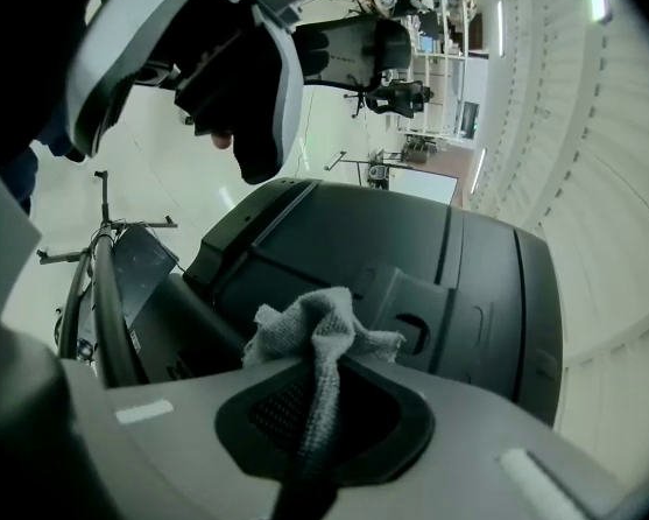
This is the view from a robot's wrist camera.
Give a pixel on the grey cloth, and its distance along the optical axis in metres.
Answer: (x=315, y=322), 0.113 m
